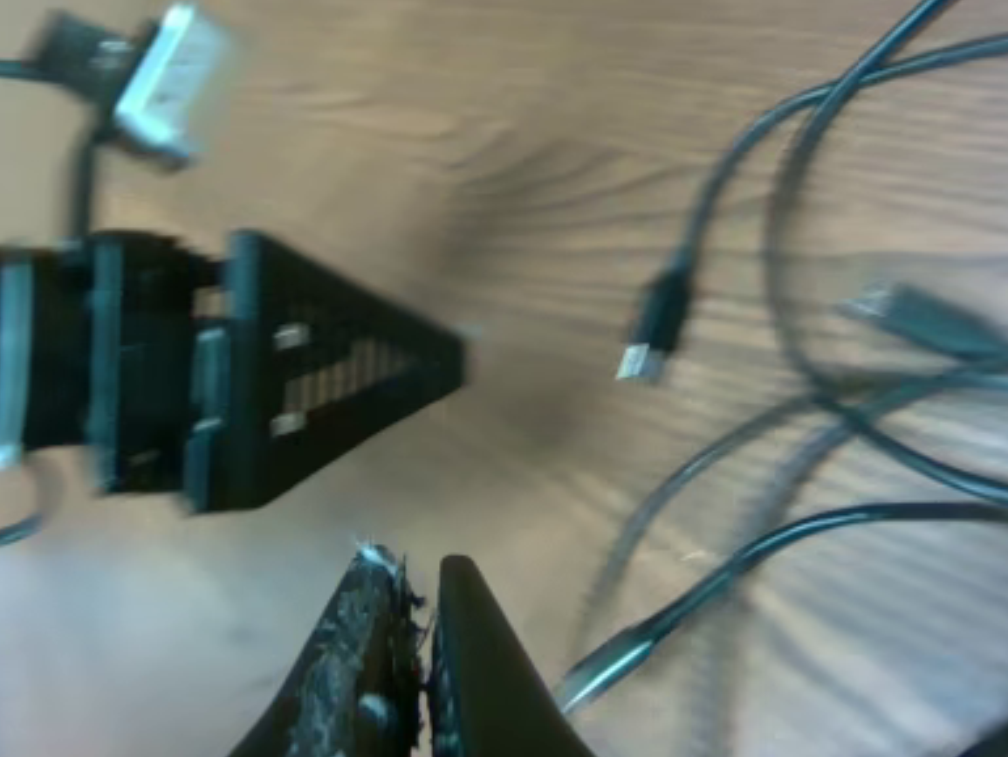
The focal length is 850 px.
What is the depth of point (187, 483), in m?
0.209
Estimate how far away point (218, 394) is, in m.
0.201
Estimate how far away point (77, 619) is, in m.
0.564
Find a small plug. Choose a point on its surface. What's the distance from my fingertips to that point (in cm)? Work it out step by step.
Where the fingertips would meet: at (430, 597), depth ≈ 9.5 cm
Small plug: at (663, 310), depth ≈ 30.7 cm
Forward = object depth − fingertip depth = 30.7 − 9.5 = 21.2 cm
Right of the fingertips ≈ 8.4 cm
Down from the fingertips ≈ -2.6 cm
Total distance = √(forward² + right² + down²) = √(21.2² + 8.4² + (-2.6)²) = 23.0 cm
